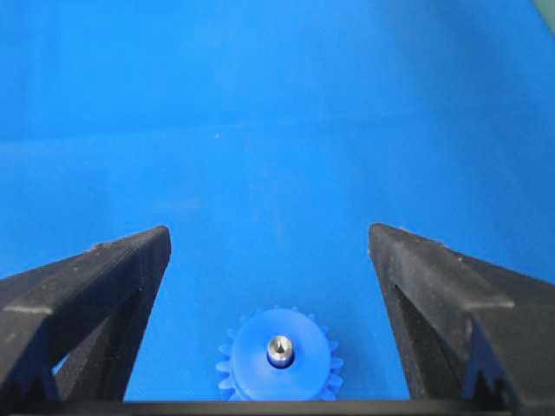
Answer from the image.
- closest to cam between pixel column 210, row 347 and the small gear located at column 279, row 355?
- That's the small gear located at column 279, row 355.
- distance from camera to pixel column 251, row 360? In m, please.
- Somewhere near 0.266 m.
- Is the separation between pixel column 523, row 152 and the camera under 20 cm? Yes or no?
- no
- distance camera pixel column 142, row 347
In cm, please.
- The camera is 31.0 cm from pixel column 142, row 347.
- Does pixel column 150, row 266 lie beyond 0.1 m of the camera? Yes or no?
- yes
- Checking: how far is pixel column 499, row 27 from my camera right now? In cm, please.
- Close to 45.8 cm.
